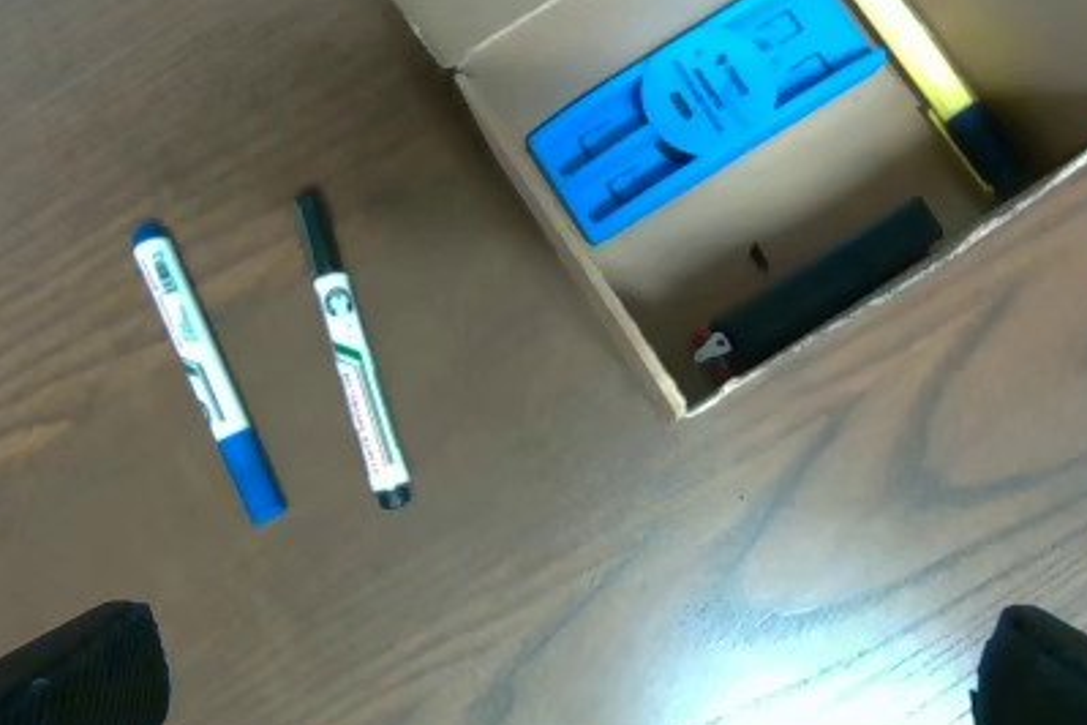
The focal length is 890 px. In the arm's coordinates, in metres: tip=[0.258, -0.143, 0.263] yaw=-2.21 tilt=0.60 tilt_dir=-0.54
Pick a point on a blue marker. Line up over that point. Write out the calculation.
Blue marker: pixel (153, 246)
Going straight down, the gripper lands at: (605, 517)
Offset right in the picture ≈ -0.194 m
Offset up in the picture ≈ 0.111 m
Picture right, in the arm's axes = (cos(yaw), sin(yaw)) = (cos(-2.21), sin(-2.21)) = (-0.597, -0.803)
Picture up, in the arm's axes = (-sin(yaw), cos(yaw)) = (0.803, -0.597)
Move = offset right × picture right + offset up × picture up = -0.194 × (-0.597, -0.803) + 0.111 × (0.803, -0.597) = (0.205, 0.090) m
Goal = tip + move = (0.258, -0.143) + (0.205, 0.090) = (0.463, -0.053) m
Distance to move = √(0.205² + 0.090²) = 0.224 m
Lined up to begin with (within 0.02 m)? 0.224 ≥ 0.02, so no
